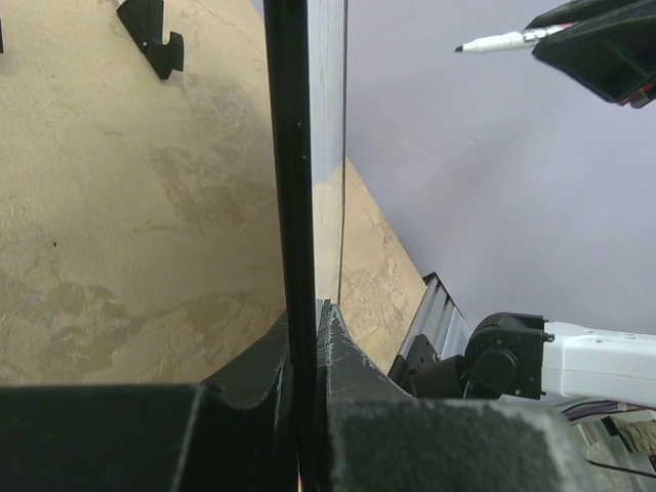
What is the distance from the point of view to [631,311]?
2.001 ft

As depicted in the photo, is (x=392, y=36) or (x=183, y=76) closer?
(x=183, y=76)

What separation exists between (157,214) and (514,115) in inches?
20.54

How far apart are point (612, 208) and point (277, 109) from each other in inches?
25.78

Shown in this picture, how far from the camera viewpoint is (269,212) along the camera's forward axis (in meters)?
0.400

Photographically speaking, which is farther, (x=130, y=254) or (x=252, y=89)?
(x=252, y=89)

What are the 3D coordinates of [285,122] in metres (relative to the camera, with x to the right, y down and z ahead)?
(-0.009, -0.022, 0.071)

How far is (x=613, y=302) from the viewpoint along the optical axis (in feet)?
2.020

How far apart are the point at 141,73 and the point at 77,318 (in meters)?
0.234

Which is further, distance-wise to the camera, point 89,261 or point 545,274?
point 545,274

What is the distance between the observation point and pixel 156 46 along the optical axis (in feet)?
1.151

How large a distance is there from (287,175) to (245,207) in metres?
0.307

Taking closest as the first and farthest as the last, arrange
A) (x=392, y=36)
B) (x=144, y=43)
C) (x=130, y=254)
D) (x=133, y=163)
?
(x=130, y=254) < (x=133, y=163) < (x=144, y=43) < (x=392, y=36)

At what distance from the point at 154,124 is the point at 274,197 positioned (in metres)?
0.135

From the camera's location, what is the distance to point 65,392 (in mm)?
40

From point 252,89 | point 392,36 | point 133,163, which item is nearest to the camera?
point 133,163

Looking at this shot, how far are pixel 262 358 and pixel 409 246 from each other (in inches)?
24.81

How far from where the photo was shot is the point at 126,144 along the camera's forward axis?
294 mm

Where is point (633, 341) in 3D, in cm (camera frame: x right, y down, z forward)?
(25.5, 7.9, 33.6)

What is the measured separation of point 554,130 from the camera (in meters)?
0.571

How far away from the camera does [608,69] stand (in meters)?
0.250

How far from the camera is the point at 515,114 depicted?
58.3 centimetres

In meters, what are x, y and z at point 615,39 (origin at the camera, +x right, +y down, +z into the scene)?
(0.162, -0.121, 0.228)
